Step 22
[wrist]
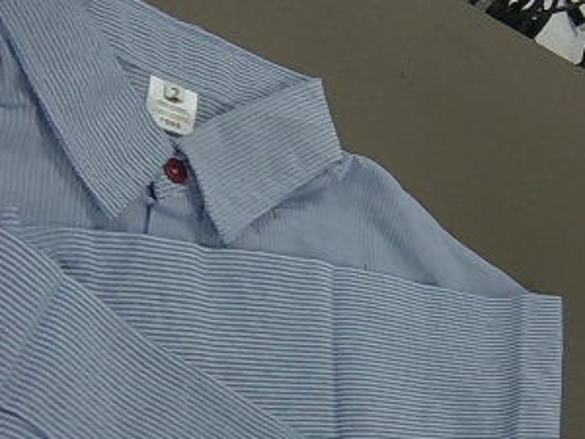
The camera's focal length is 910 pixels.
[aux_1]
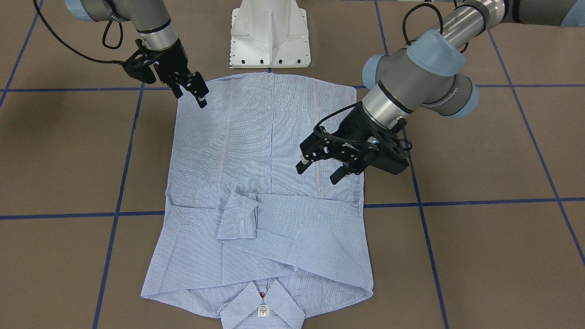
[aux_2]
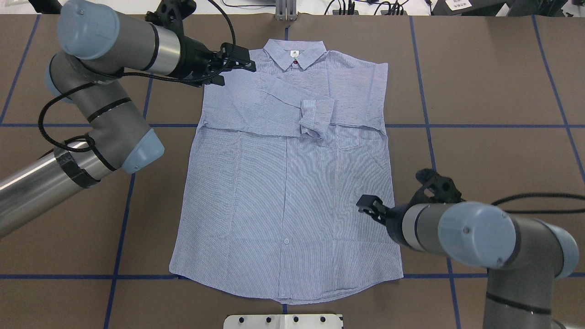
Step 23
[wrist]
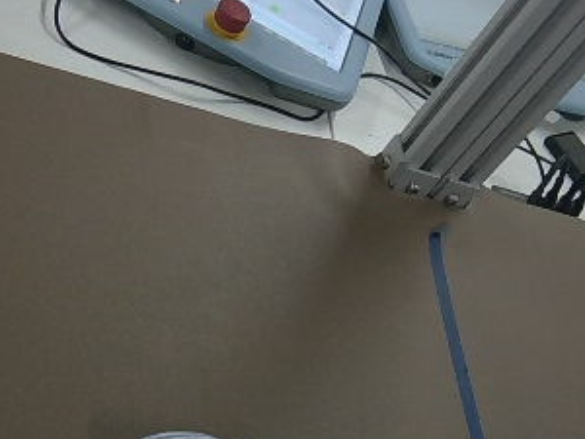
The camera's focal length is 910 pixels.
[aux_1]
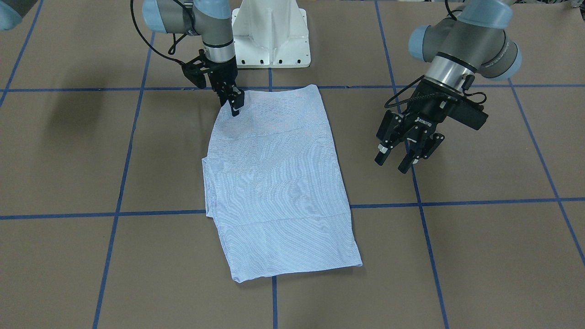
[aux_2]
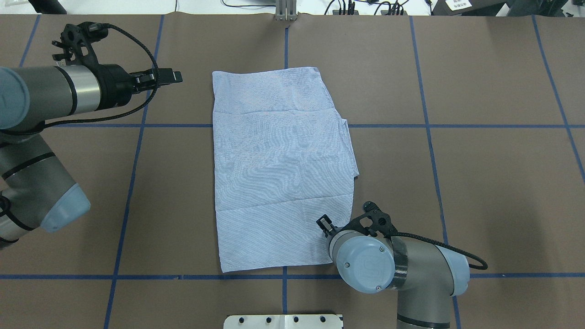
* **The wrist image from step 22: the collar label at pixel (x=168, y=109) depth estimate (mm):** 442
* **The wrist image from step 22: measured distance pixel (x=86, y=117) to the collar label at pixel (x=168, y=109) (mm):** 47
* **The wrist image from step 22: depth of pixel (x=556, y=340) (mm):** 554
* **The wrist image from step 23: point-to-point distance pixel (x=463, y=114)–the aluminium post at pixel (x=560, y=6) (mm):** 88
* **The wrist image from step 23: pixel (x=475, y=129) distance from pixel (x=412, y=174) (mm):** 52
